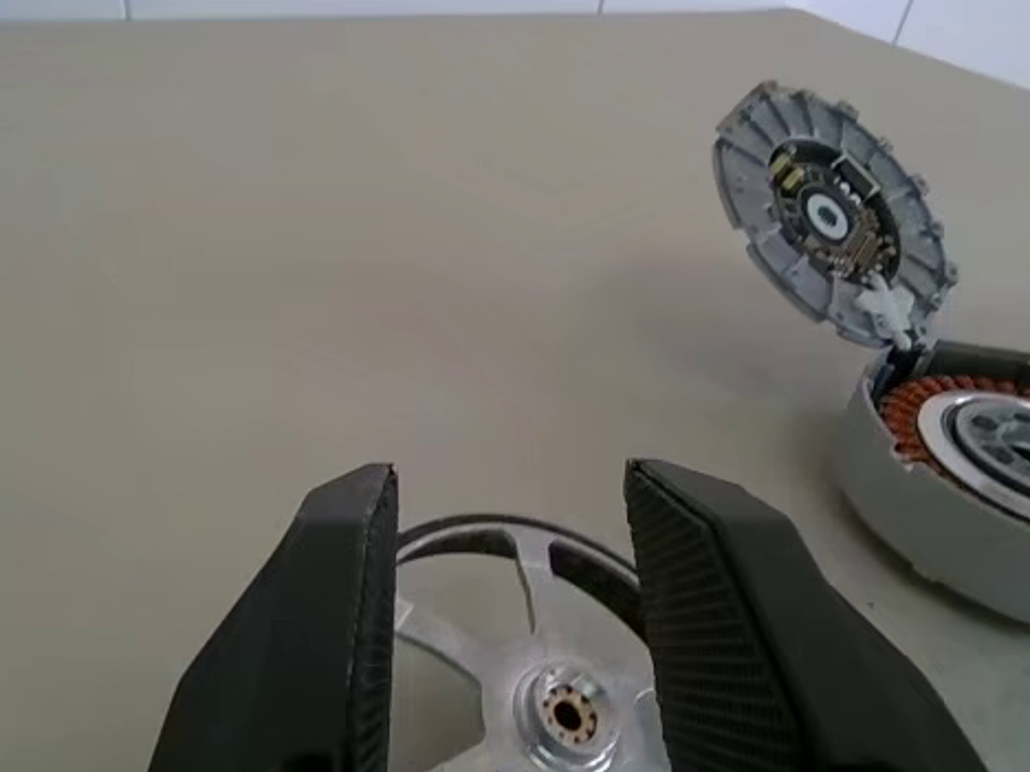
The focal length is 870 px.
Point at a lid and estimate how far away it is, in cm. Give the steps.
Location: (839, 227)
Edges: (731, 114), (932, 314)
Span in pixels = √((932 − 731)² + (314 − 114)²) = 284 px
Physical span ≈ 8.2 cm
Depth = focal length × physical span / span in pixels = 870 × 8.2 / 284 = 25.1 cm
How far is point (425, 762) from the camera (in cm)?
15.5
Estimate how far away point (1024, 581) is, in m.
0.195
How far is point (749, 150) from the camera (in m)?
0.247
